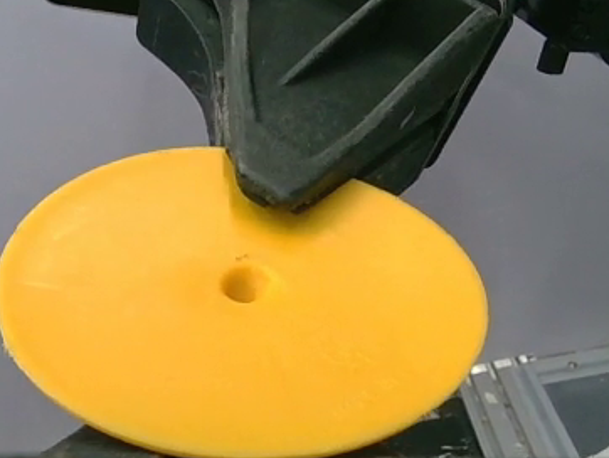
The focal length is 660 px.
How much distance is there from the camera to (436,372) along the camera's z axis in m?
0.09

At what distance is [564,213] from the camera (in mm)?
678

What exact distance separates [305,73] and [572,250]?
24.88 inches

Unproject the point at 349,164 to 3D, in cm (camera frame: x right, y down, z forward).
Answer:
(0.8, -1.2, 12.7)

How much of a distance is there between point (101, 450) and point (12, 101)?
528 millimetres

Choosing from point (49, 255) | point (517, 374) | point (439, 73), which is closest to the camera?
point (49, 255)

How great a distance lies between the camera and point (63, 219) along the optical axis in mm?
106

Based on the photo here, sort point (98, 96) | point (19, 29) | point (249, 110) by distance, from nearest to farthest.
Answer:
point (249, 110)
point (19, 29)
point (98, 96)

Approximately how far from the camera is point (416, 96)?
0.471 feet

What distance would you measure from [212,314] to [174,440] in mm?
22

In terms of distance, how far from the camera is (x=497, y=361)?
79.5 centimetres

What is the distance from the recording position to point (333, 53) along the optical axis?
0.484ft

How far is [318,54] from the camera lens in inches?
5.64

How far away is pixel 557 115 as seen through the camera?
2.029 feet

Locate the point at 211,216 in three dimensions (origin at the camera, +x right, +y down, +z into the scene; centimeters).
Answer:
(-1.6, -0.2, 11.1)

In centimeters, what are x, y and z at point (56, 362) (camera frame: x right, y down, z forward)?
(-3.2, 1.7, 8.3)

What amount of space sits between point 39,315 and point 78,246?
0.01m

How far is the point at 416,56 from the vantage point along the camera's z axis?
16.0 centimetres

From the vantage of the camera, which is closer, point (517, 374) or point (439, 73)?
point (439, 73)

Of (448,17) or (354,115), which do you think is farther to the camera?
(448,17)

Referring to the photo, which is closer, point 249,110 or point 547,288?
point 249,110

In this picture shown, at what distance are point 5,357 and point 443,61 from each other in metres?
0.69

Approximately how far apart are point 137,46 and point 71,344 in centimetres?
47.5
